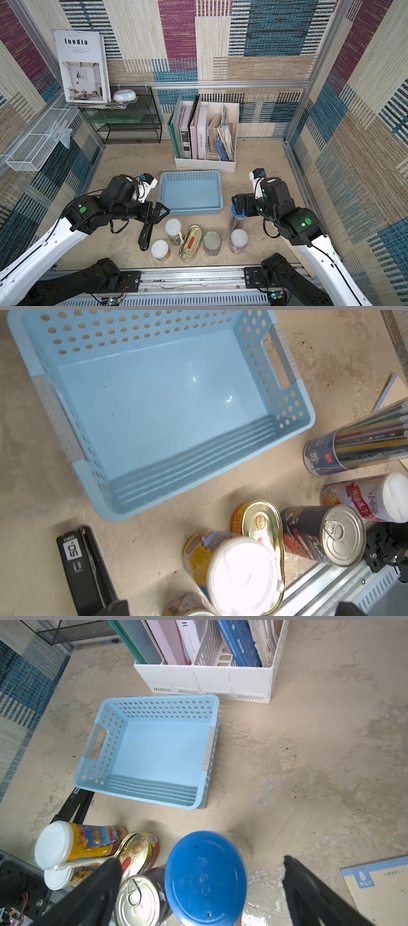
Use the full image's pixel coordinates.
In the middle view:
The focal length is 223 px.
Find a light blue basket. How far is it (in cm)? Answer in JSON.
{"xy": [147, 335], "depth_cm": 29.9}
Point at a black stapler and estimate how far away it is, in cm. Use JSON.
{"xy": [84, 569], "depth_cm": 23.4}
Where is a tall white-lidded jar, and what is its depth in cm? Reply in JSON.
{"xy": [240, 575], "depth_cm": 19.2}
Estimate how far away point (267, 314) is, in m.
0.30
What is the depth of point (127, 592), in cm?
28.0
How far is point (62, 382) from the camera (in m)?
0.27
